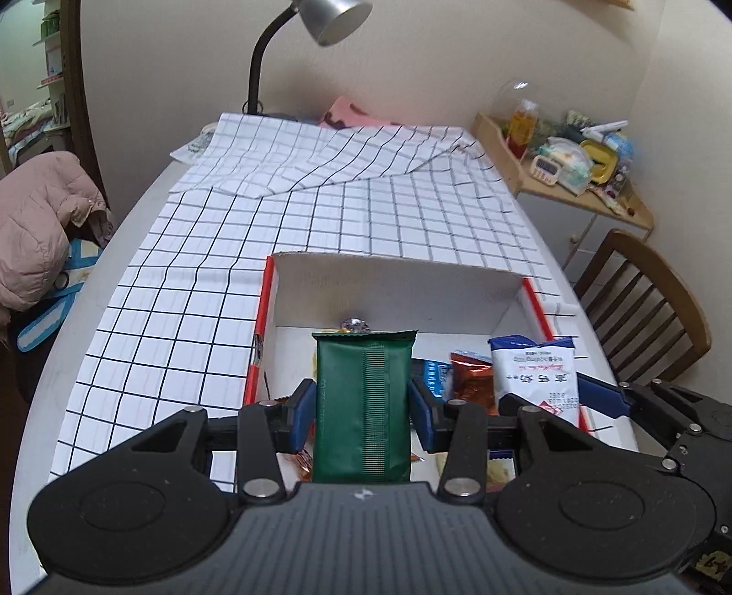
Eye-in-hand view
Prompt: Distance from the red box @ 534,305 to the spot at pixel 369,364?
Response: around 25.2 centimetres

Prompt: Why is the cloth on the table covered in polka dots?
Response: The cloth isn't polka-dotted; it is white with a grid of dark lines.

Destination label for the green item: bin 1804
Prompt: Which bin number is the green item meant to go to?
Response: Bin 1804

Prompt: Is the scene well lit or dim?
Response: Well lit

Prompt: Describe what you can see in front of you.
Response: A dark green rectangular object is held between black and blue gripper fingers above an open box with a white inside and red edges, which holds several packaged items. The box sits on a table covered with a white checked cloth, and another arm at the right is near a white and blue packet. Behind are a lamp, a wooden chair, a cabinet with assorted items on top, and a puffy pinkish-beige jacket on the left.

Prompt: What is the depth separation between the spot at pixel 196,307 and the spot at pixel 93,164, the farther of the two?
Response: around 50.4 centimetres

